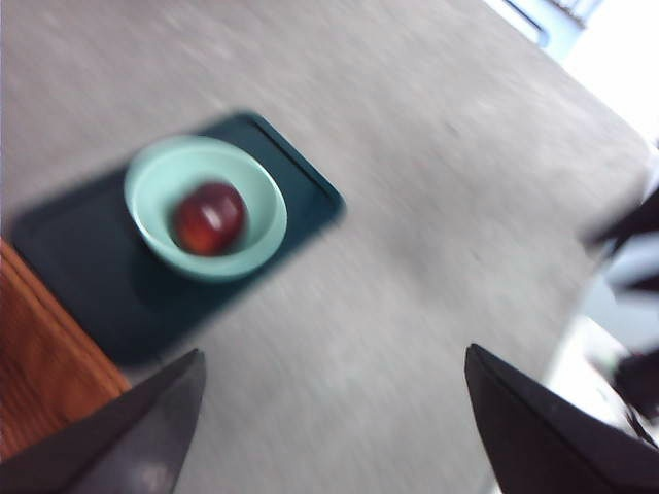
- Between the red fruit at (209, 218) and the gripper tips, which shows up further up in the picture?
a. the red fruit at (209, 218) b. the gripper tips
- a.
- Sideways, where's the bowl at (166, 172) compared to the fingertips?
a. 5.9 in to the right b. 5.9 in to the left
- b.
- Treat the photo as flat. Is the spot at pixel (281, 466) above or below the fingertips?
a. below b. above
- a.
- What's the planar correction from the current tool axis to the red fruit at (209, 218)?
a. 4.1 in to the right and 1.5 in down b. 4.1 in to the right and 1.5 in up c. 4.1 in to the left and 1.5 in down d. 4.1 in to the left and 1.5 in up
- c.
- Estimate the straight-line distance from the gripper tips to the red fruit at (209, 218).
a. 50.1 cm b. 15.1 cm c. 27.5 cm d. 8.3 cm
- c.
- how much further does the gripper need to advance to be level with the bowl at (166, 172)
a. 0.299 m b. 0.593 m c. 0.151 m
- a.
